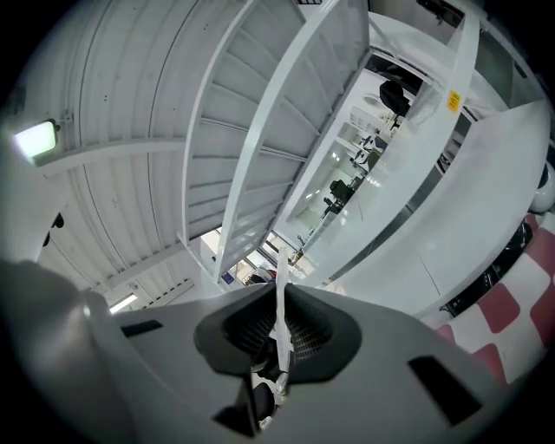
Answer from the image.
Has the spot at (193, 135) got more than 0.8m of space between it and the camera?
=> No
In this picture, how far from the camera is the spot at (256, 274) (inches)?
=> I'd estimate 173.4in.
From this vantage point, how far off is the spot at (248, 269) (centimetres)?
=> It's about 475.3cm away.
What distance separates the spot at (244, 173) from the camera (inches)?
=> Close to 16.4in.
